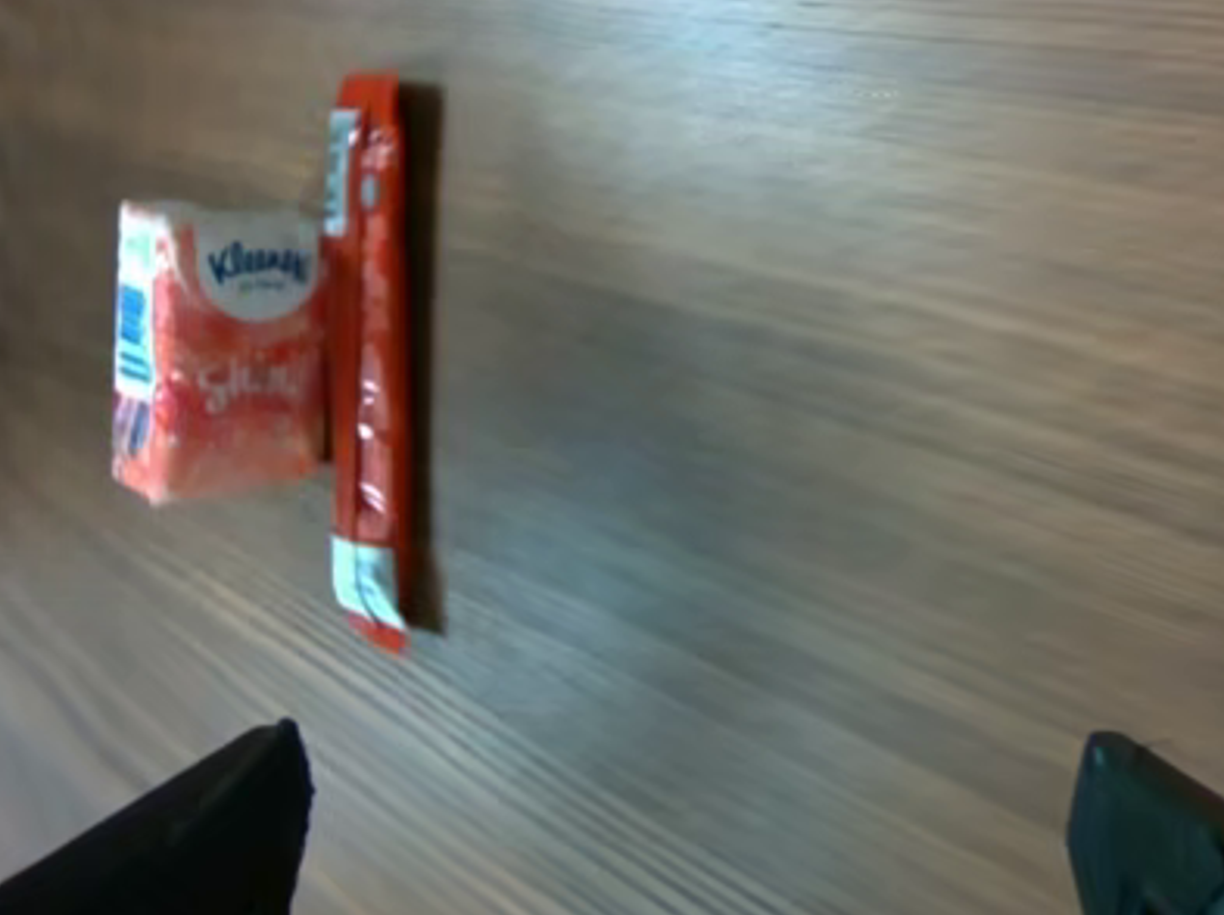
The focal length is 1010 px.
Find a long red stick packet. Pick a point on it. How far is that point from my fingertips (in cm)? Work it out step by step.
Where the fingertips would meet: at (685, 778), depth: about 9.5 cm
Long red stick packet: at (375, 549), depth: about 27.4 cm
Ahead = object depth - fingertip depth = 27.4 - 9.5 = 17.9 cm
Right of the fingertips: about -8.4 cm
Down from the fingertips: about 0.3 cm
Distance = sqrt(ahead^2 + right^2 + down^2) = sqrt(17.9^2 + (-8.4)^2 + 0.3^2) = 19.8 cm
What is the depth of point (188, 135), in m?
0.313
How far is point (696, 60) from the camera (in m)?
0.212
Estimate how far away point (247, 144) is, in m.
0.298
